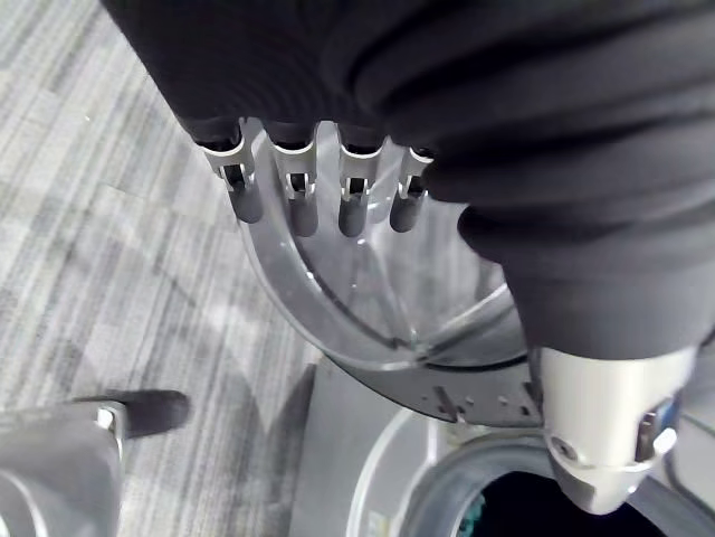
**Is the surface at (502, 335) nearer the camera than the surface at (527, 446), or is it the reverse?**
The surface at (502, 335)

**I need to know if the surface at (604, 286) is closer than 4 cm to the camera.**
No

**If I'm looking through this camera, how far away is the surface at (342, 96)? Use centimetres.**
6.9 cm

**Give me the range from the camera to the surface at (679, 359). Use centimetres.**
7.0 cm

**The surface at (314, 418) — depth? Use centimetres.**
66.5 cm

